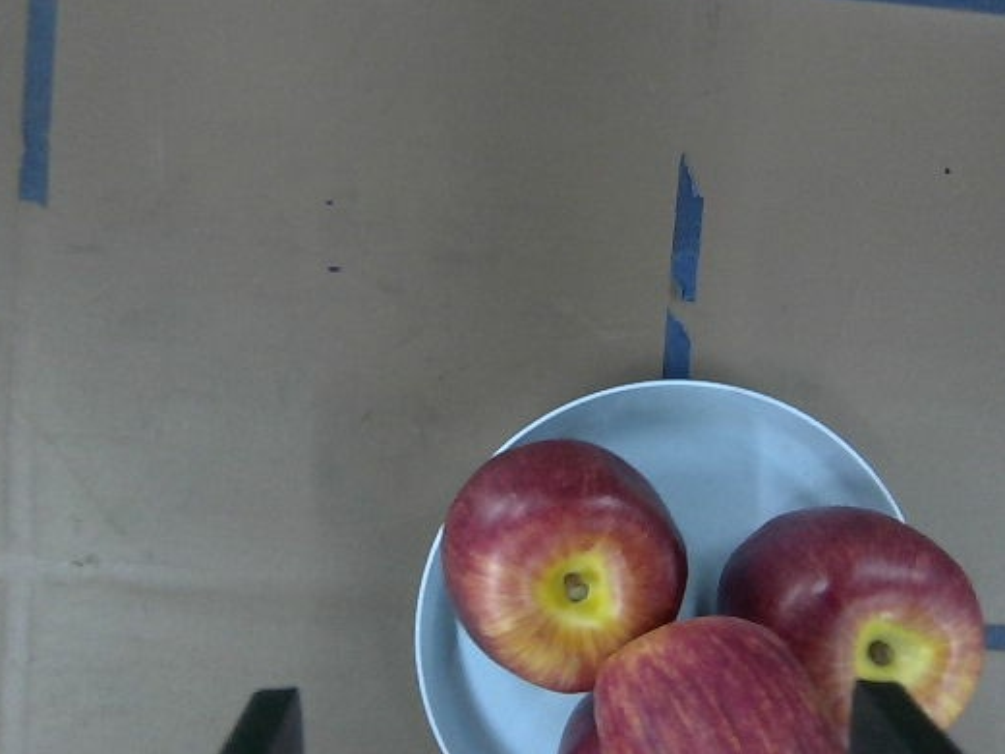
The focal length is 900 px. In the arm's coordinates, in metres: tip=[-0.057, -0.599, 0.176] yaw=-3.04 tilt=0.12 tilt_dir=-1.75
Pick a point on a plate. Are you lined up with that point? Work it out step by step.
Plate: at (729, 455)
Going straight down, the gripper lands at: (535, 583)
Offset right in the picture ≈ 0.075 m
Offset up in the picture ≈ 0.031 m
Picture right, in the arm's axes = (cos(yaw), sin(yaw)) = (cos(-3.04), sin(-3.04)) = (-0.995, -0.101)
Picture up, in the arm's axes = (-sin(yaw), cos(yaw)) = (0.101, -0.995)
Move = offset right · picture right + offset up · picture up = 0.075 · (-0.995, -0.101) + 0.031 · (0.101, -0.995) = (-0.071, -0.038) m
Target = tip + move = (-0.057, -0.599) + (-0.071, -0.038) = (-0.128, -0.637) m
Length of the move = √((-0.071)² + (-0.038)²) = 0.081 m
Lined up (within 0.02 m)? 0.081 ≥ 0.02, so no
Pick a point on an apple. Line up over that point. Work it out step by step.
Apple: at (563, 548)
Going straight down, the gripper lands at: (535, 583)
Offset right in the picture ≈ 0.008 m
Offset up in the picture ≈ 0.010 m
Picture right, in the arm's axes = (cos(yaw), sin(yaw)) = (cos(-3.04), sin(-3.04)) = (-0.995, -0.101)
Picture up, in the arm's axes = (-sin(yaw), cos(yaw)) = (0.101, -0.995)
Move = offset right · picture right + offset up · picture up = 0.008 · (-0.995, -0.101) + 0.010 · (0.101, -0.995) = (-0.007, -0.011) m
Target = tip + move = (-0.057, -0.599) + (-0.007, -0.011) = (-0.064, -0.610) m
Length of the move = √((-0.007)² + (-0.011)²) = 0.013 m
Lined up to begin with (within 0.02 m)? 0.013 < 0.02, so yes
